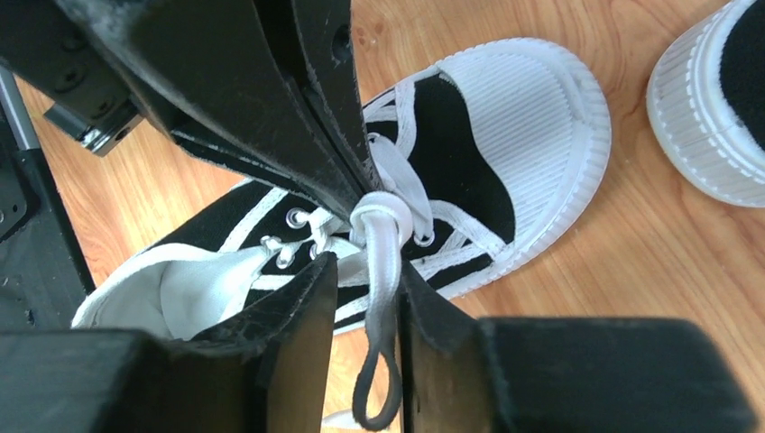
Q1. If this photo were rotated 180 degrees, which side would the shoe at (707, 85) be on, right or left?
A1. Left

Q2. If I want to set a napkin beside the shoe at (707, 85) on the side facing the black-and-white sneaker at (490, 126), which side of the shoe at (707, 85) is that in the image, right or left?
A2. Left

